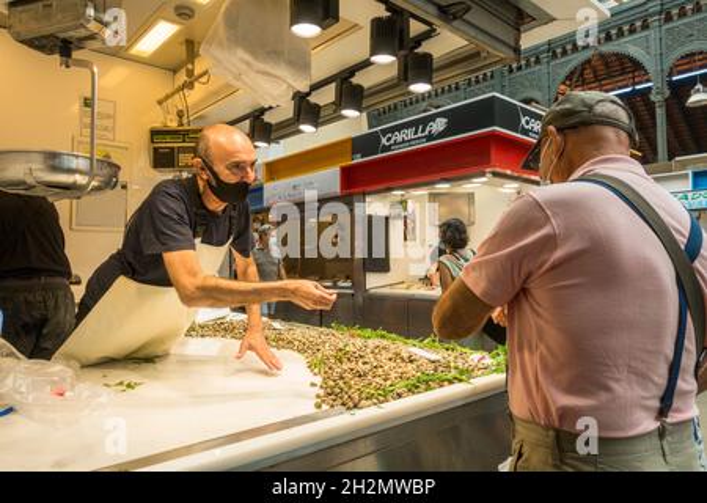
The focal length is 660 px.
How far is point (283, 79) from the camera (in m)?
2.425
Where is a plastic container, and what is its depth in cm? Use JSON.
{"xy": [52, 393], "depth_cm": 174.7}
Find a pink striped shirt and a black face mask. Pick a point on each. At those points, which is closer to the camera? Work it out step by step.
Pink striped shirt: pixel (588, 304), depth: about 147.1 cm
Black face mask: pixel (227, 187), depth: about 215.4 cm
Comparison: 147.1 < 215.4
Closer to the camera: pink striped shirt
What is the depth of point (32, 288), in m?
3.117
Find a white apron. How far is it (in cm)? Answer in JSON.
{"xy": [135, 319], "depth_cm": 212.1}
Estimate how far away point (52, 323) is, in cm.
318.6
